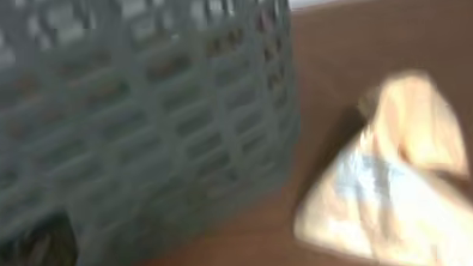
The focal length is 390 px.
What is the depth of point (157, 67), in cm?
22.0
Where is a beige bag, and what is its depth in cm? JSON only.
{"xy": [386, 215], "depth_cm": 26.4}
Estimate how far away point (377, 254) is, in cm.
26.8
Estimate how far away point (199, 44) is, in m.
0.228
